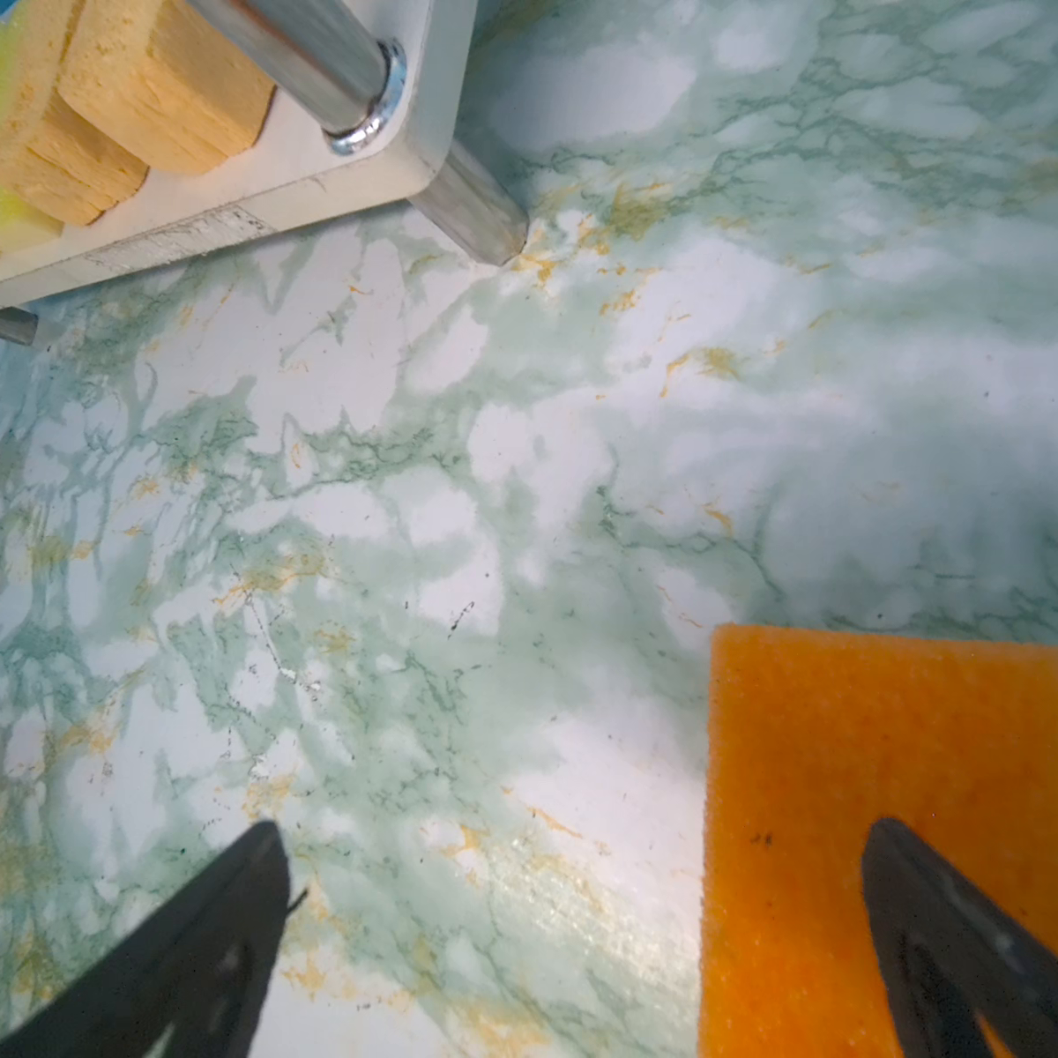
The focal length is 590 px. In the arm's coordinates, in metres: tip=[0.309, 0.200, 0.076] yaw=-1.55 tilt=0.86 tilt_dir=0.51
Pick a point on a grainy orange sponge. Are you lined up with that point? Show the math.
Grainy orange sponge: pixel (945, 736)
Where the gripper would land if lowered vertically: (691, 787)
Error right in the picture ≈ 0.056 m
Error up in the picture ≈ 0.014 m
Picture right, in the arm's axes = (cos(yaw), sin(yaw)) = (cos(-1.55), sin(-1.55)) = (0.021, -1.000)
Picture up, in the arm's axes = (-sin(yaw), cos(yaw)) = (1.000, 0.021)
Move = error right × picture right + error up × picture up = 0.056 × (0.021, -1.000) + 0.014 × (1.000, 0.021) = (0.015, -0.056) m
Target = tip + move = (0.309, 0.200) + (0.015, -0.056) = (0.324, 0.144) m
Distance to move = √(0.015² + (-0.056)²) = 0.058 m
Lined up (within 0.02 m)? 0.058 ≥ 0.02, so no
